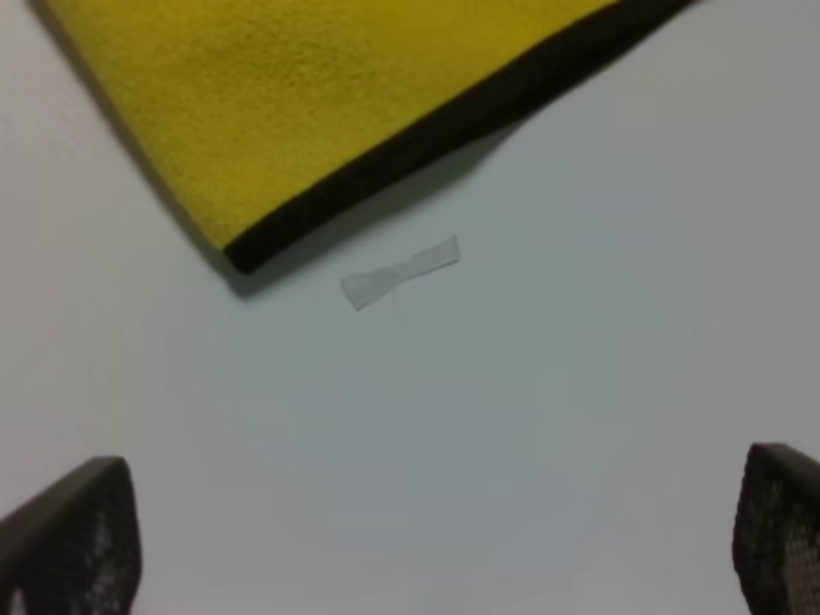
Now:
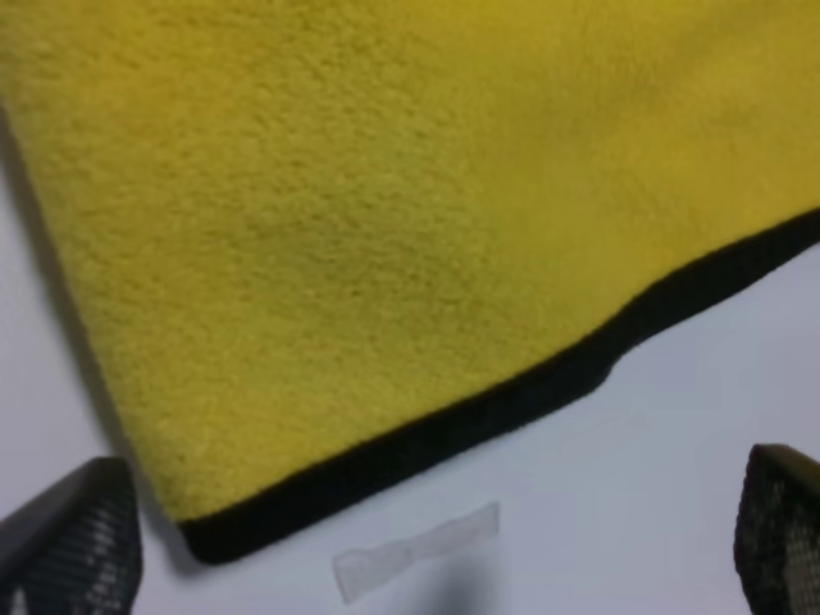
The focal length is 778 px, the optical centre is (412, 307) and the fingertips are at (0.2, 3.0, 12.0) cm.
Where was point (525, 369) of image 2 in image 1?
[422, 115]
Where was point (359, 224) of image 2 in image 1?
[277, 35]
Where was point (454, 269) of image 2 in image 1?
[349, 53]
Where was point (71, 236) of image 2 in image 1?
[111, 79]
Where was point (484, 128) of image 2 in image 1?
out of view
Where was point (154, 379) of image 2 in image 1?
[181, 158]
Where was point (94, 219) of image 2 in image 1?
[119, 65]
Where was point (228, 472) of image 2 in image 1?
[241, 207]
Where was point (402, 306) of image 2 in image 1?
[324, 87]
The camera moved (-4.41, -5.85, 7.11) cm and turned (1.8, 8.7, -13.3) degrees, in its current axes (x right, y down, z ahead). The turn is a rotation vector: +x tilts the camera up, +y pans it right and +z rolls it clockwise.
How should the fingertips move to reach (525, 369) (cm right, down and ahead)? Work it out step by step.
Match in image 1: (422, 115)
Lens distortion: small
With the camera's turn undone = (422, 115) rotated by (-1.8, -8.7, 13.3) degrees = (346, 133)
Shift in y = 133 - 369 = -236 px
Pixels from centre = 133 - 307 = -174 px
Depth = (focal length * move down - pixels from centre * move ahead) / shift = (778 * (-5.85) - (-174) * 7.11) / (-236) = (-4551.3 - (-1237.14)) / (-236) = -3314.16 / (-236) = 14.0 cm
Right of the camera = (x - centre x) * depth / focal length = (525 - 412) * 14.0 / 778 = 2.0 cm
Down from the camera = (y - centre y) * depth / focal length = (369 - 307) * 14.0 / 778 = 1.1 cm
Offset = (right, down, depth) - fingertips = (2.0, 1.1, 14.0) - (0.2, 3.0, 12.0) = (1.8, -1.9, 2.0) cm
Between the fingers? no
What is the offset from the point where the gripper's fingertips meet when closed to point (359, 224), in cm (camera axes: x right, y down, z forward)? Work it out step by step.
Match in image 1: (277, 35)
Lens distortion: small
With the camera's turn undone = (277, 35) rotated by (-1.8, -8.7, 13.3) degrees = (221, 16)
Shift in y = 16 - 224 = -208 px
Pixels from centre = 16 - 307 = -291 px
Depth = (focal length * move down - pixels from centre * move ahead) / shift = (778 * (-5.85) - (-291) * 7.11) / (-208) = (-4551.3 - (-2069.01)) / (-208) = -2482.29 / (-208) = 11.9 cm
Right of the camera = (x - centre x) * depth / focal length = (359 - 412) * 11.9 / 778 = -0.8 cm
Down from the camera = (y - centre y) * depth / focal length = (224 - 307) * 11.9 / 778 = -1.3 cm
Offset = (right, down, depth) - fingertips = (-0.8, -1.3, 11.9) - (0.2, 3.0, 12.0) = (-1.0, -4.3, -0.1) cm
Between the fingers? no
